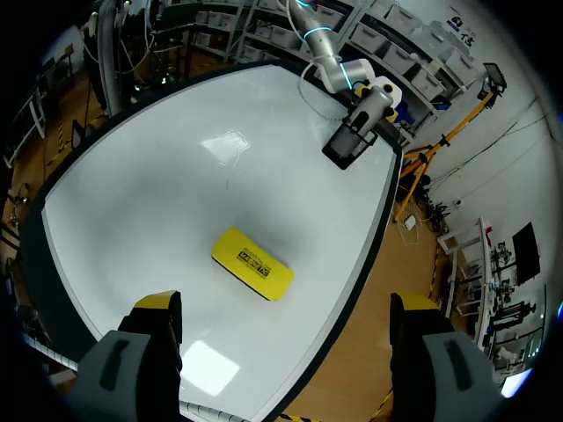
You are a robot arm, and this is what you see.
Less than 10 cm from the camera: is that where the yellow eraser at column 252, row 264 is? Write 1 for yes and 0 for no. -> 0
I want to know how far the spot at column 361, row 356 is from the camera. Round it. -> 98 cm.
I wonder if the spot at column 262, row 68 is further away from the camera than the spot at column 168, row 220. Write 1 for yes and 0 for no. -> 1
Between the spot at column 361, row 210 and the spot at column 346, row 347, which is further from where the shot was taken? -> The spot at column 346, row 347.
